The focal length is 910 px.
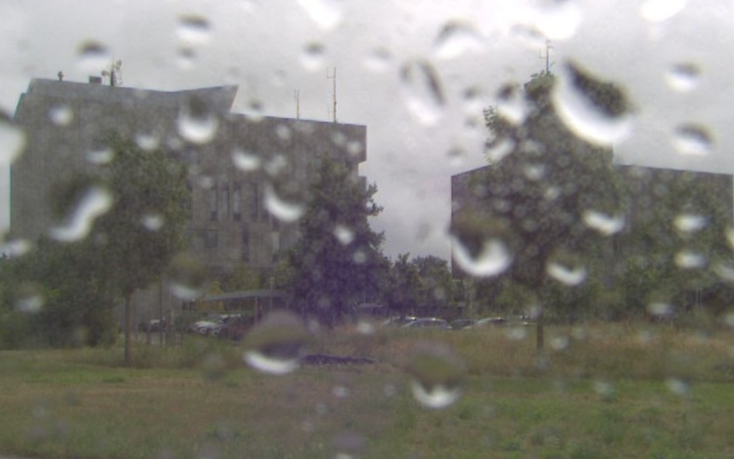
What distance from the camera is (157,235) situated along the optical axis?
27.7m

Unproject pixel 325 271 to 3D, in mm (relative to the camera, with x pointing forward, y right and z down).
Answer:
(42697, -1988, 1897)

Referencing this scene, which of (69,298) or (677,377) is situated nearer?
(677,377)

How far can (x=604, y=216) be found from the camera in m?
21.9

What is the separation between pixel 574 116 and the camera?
21.4 m

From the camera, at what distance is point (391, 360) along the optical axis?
23719 mm

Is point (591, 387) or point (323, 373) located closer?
point (591, 387)

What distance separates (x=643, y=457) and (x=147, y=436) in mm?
5083

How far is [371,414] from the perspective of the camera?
499 inches

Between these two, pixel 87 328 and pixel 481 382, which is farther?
pixel 87 328

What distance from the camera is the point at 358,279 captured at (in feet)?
140

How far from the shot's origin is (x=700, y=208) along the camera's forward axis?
2035 inches

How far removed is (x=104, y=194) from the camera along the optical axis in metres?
27.1

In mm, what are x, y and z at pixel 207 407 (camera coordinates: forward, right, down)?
(13422, -2377, 2552)

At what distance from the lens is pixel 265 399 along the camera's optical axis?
15.0 m

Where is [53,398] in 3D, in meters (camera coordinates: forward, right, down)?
(14.60, -5.11, 2.63)

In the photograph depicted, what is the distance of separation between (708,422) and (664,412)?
1553 mm

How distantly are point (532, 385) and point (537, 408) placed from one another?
209 inches

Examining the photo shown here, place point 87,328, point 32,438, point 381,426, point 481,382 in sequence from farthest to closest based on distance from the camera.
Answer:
point 87,328 → point 481,382 → point 381,426 → point 32,438

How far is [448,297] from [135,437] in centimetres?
6680

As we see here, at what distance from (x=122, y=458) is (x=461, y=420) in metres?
4.98

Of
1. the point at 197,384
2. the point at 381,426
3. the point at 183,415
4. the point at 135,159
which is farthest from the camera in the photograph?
the point at 135,159

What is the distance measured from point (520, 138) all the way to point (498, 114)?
2.58 feet
